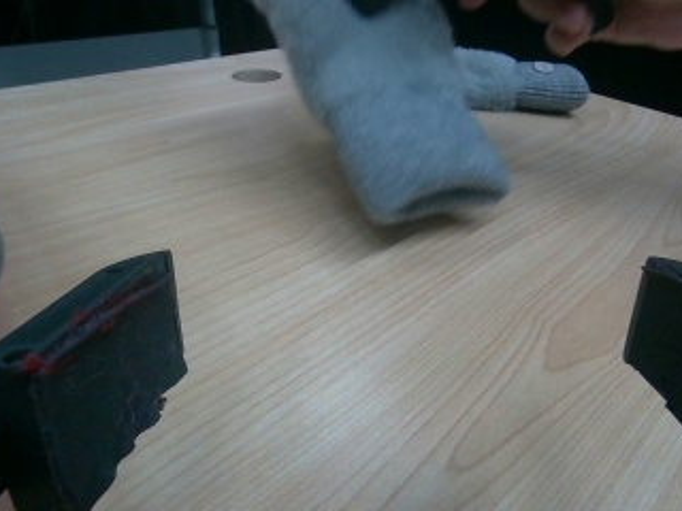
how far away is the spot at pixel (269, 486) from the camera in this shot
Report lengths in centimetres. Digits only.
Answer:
13.3
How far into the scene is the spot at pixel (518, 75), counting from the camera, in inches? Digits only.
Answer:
15.5
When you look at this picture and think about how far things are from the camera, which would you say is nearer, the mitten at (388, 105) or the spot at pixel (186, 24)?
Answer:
mitten at (388, 105)
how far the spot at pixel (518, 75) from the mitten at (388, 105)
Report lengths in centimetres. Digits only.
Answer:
22.9
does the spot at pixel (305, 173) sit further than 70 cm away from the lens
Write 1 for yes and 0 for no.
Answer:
0
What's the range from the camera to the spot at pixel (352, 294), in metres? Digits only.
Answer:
0.202
